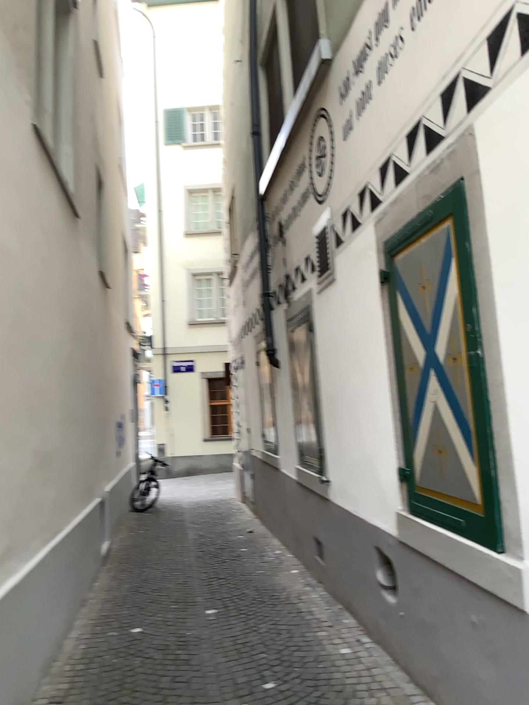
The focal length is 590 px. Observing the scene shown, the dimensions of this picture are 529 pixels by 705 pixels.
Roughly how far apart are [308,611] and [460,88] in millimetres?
3726

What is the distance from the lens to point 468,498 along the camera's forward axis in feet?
8.22

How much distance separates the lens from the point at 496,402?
224 cm

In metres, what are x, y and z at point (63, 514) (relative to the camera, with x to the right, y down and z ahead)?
(-1.53, 1.25, 4.46)

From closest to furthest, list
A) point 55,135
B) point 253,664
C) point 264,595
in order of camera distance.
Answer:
point 253,664 < point 55,135 < point 264,595

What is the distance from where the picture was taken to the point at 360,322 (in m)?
3.86

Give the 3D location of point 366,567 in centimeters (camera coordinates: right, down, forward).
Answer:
(67, 145, 392)

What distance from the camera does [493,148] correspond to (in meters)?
2.14

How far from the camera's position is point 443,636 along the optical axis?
110 inches

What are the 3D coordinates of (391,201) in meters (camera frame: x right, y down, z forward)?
(0.68, -0.80, 3.17)

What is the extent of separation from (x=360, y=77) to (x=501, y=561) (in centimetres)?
280

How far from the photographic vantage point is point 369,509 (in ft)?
12.6

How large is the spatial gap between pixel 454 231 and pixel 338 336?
1.88 metres

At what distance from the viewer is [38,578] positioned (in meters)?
3.60

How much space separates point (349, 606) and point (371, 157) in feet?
10.2

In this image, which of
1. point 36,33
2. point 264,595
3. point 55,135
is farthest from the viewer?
point 264,595

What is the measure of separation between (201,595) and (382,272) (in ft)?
10.7

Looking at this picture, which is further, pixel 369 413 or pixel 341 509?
pixel 341 509

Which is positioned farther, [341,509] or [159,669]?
[341,509]

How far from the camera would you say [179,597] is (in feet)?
16.2

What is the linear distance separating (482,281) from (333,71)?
2484mm

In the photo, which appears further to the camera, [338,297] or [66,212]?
[66,212]

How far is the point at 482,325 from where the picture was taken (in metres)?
2.30
